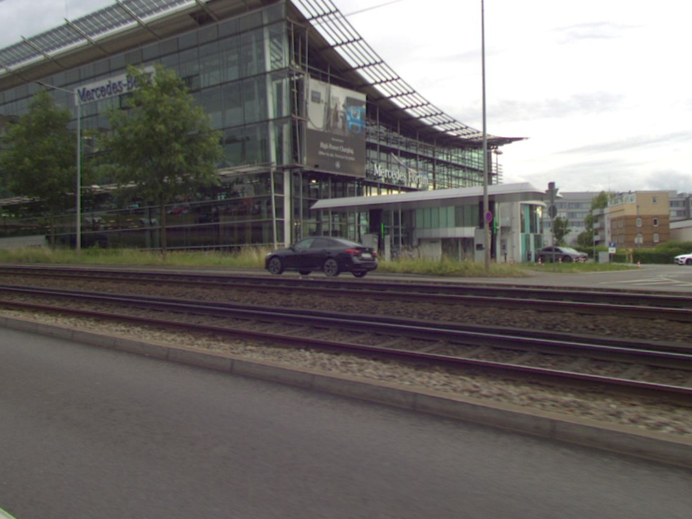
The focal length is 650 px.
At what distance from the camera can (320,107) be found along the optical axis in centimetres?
5290

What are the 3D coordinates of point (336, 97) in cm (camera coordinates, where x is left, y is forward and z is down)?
(81, 5436, -1334)

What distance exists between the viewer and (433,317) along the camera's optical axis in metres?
10.3

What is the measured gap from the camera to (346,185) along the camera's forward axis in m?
58.6

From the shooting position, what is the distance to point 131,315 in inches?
515

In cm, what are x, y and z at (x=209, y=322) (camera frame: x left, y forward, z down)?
(239, 1152, 107)

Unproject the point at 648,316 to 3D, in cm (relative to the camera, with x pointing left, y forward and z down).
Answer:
(-426, 901, 78)

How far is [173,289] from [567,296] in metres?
9.06

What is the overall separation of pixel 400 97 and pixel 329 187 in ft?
38.9

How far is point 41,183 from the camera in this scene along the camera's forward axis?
44439 mm

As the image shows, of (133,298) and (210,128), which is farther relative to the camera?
(210,128)

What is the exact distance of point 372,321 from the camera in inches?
394

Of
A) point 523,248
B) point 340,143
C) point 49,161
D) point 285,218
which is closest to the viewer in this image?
point 49,161

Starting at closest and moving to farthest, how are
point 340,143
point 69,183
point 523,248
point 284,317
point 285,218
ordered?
1. point 284,317
2. point 69,183
3. point 285,218
4. point 340,143
5. point 523,248

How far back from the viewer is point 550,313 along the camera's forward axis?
960 centimetres

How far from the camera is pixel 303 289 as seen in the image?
1352 cm

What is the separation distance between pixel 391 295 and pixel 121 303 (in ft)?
20.5

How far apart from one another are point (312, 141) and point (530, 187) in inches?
844

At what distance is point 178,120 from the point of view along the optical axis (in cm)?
3948

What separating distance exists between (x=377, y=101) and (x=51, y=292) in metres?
47.2

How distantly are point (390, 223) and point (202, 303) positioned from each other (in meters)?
51.4

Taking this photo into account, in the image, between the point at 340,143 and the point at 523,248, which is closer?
the point at 340,143

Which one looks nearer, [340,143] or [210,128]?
[210,128]
